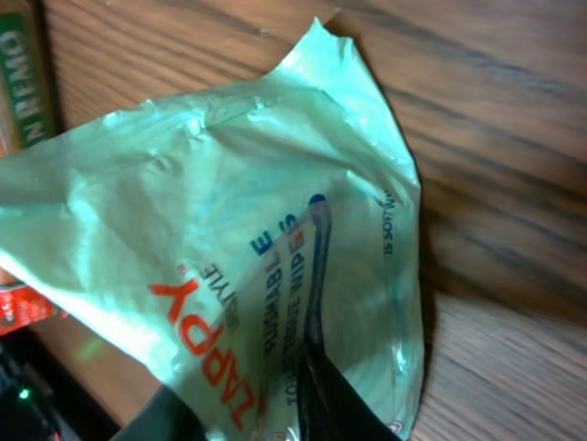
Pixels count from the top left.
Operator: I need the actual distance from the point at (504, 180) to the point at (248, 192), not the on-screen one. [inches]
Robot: about 1.9 inches
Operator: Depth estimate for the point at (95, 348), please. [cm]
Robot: about 27.2 centimetres
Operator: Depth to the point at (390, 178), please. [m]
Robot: about 0.086 metres
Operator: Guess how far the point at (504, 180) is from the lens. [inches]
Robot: about 3.0 inches
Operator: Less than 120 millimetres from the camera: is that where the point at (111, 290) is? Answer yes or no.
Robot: yes
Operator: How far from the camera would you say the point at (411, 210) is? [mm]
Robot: about 87 millimetres
